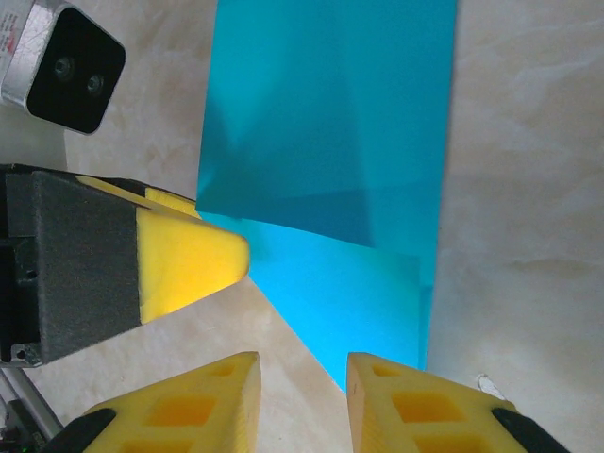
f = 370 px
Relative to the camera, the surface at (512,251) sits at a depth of 5in.
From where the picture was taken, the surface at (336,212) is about 7in away.
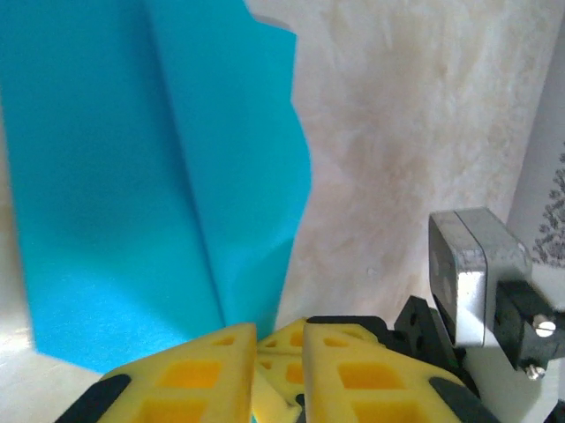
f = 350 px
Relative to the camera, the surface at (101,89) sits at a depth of 4in.
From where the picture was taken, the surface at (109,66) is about 4in away.
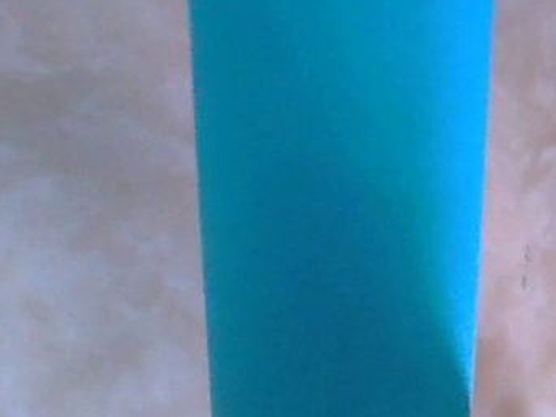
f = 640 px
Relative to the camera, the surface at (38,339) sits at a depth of 7in.
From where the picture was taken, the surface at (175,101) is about 8in away.
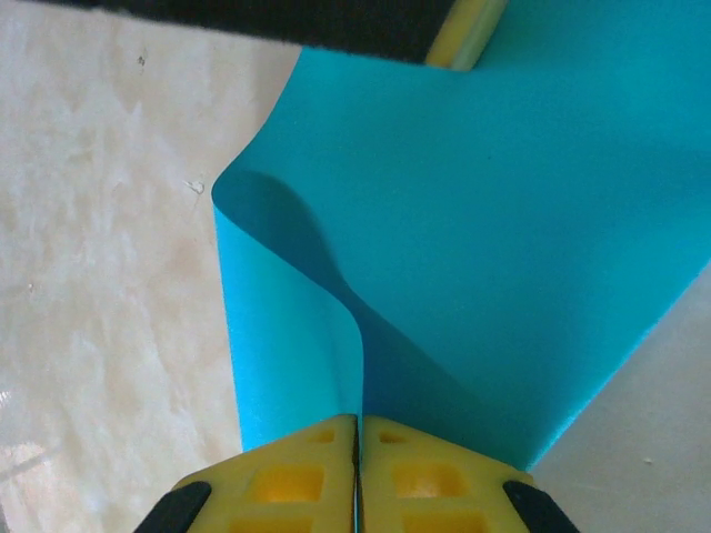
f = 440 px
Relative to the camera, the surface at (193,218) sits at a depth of 5in.
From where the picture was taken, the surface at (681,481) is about 3in away.
